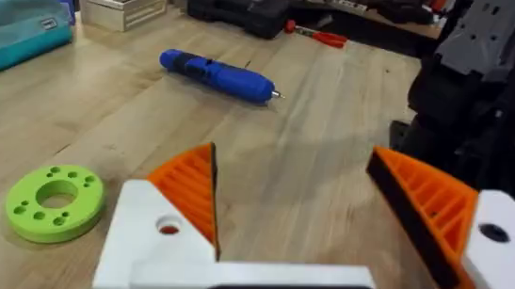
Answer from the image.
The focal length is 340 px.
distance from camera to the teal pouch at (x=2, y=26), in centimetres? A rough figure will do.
approximately 54 centimetres
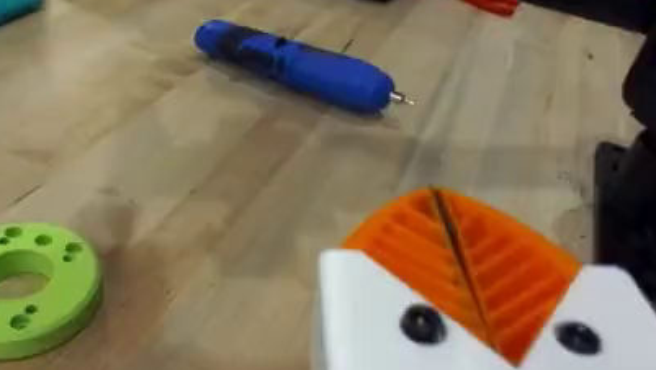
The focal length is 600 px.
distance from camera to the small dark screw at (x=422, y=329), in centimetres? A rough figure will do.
approximately 11 centimetres
